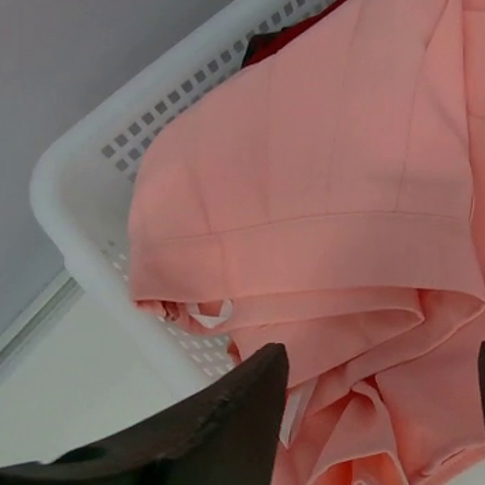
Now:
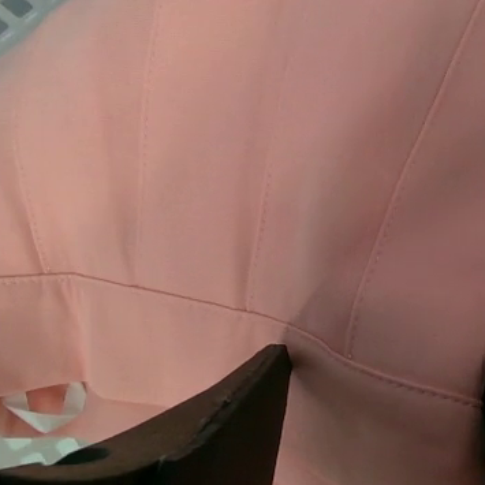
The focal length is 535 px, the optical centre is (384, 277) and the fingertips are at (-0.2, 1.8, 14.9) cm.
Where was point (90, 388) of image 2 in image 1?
[237, 298]
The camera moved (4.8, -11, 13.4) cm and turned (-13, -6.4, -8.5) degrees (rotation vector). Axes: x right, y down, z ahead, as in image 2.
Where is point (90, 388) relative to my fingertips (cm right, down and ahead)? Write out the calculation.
Match in image 1: (237, 298)
Lens distortion: small
With the camera's turn undone = (237, 298) rotated by (13, 6.4, 8.5) degrees = (305, 159)
Shift in y = 159 - 388 = -229 px
Pixels from centre = 159 - 277 = -118 px
Depth = (focal length * move down - pixels from centre * move ahead) / shift = (535 * (-11) - (-118) * 13.4) / (-229) = (-5885 - (-1581.2)) / (-229) = -4303.8 / (-229) = 18.8 cm
Right of the camera: about -10.5 cm
Down from the camera: about 4.0 cm
From the fingertips = (right, down, depth) - fingertips = (-10.5, 4.0, 18.8) - (-0.2, 1.8, 14.9) = (-10.3, 2.2, 3.9) cm
Is that point where the fingertips would close? no
